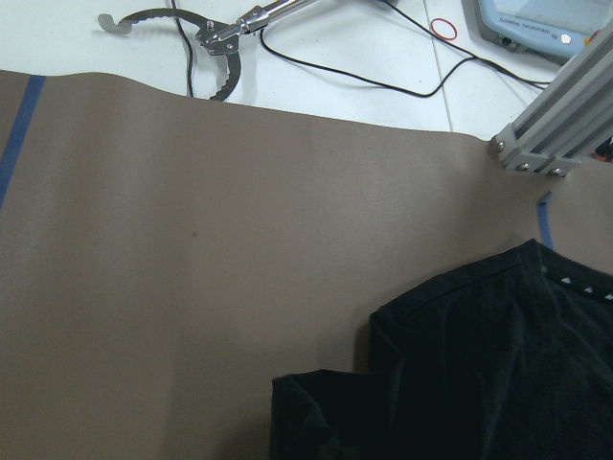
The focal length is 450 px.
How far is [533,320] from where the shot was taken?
321 millimetres

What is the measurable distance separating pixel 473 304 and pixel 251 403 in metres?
0.17

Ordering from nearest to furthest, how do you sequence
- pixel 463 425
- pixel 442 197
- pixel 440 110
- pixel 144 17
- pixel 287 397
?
pixel 287 397, pixel 463 425, pixel 442 197, pixel 144 17, pixel 440 110

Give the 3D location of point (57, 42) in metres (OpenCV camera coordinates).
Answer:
(-0.260, -0.199, 0.464)

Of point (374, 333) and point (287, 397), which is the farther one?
point (374, 333)

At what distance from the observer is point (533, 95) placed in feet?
2.01

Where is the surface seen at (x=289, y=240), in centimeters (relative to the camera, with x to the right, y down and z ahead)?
(-1.2, 0.5, 30.8)

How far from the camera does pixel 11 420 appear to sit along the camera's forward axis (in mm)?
225

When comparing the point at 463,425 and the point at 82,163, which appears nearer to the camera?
the point at 463,425

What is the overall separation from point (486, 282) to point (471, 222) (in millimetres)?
52

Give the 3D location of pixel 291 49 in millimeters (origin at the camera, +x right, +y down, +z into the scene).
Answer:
(-19, -223, 542)

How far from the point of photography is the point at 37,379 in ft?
0.77

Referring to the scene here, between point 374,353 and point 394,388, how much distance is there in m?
0.03

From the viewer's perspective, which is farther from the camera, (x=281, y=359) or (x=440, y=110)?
(x=440, y=110)

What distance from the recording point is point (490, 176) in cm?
37.6

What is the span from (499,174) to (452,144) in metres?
0.05

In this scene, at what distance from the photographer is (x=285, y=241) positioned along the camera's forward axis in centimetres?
30.7

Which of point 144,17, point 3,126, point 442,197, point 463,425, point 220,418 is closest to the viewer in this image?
point 220,418

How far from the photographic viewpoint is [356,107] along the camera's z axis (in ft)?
1.73

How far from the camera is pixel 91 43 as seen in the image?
47.3cm

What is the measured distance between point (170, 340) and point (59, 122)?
0.561ft

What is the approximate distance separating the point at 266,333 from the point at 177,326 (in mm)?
53

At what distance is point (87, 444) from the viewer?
22.9 centimetres
